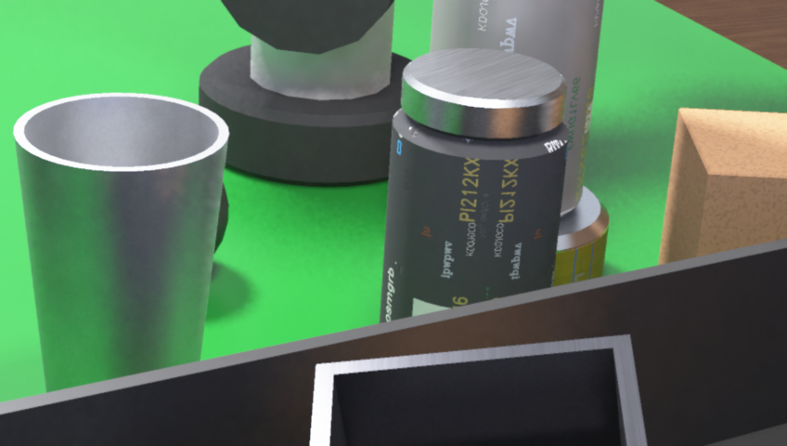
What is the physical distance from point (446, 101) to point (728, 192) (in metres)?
0.124

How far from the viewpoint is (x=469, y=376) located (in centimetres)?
49.9

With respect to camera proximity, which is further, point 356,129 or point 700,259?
point 356,129

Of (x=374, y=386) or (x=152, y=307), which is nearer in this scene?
(x=374, y=386)

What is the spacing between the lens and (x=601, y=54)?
3.378 feet

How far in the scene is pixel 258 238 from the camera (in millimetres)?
775

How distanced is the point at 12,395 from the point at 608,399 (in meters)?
0.239

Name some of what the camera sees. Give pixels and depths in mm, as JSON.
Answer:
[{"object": "jar", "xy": [473, 181], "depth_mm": 623}]

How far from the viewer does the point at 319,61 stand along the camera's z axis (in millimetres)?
826

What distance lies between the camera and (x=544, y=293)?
1.876ft

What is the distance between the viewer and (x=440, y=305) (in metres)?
0.644

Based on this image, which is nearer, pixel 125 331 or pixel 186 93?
pixel 125 331

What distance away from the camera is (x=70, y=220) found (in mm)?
559

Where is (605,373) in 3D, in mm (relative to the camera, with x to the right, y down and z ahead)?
(58, 41, 498)

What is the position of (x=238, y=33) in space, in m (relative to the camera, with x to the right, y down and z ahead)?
(-0.087, -0.106, 1.023)

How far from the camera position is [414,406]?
1.658 feet

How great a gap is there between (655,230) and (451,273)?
0.196 metres

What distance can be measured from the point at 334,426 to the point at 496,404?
0.047 meters
